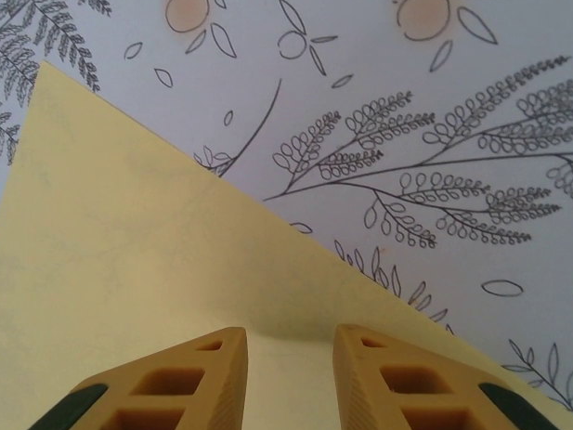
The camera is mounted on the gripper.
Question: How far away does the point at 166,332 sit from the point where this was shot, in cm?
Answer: Around 11.2 centimetres

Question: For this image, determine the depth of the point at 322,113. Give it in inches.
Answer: Around 3.4 inches

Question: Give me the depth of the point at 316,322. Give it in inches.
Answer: Around 3.8 inches

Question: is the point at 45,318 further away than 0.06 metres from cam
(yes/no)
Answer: Yes

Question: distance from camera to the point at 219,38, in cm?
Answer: Around 9.1 centimetres

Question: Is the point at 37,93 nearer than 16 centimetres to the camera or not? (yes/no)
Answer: Yes

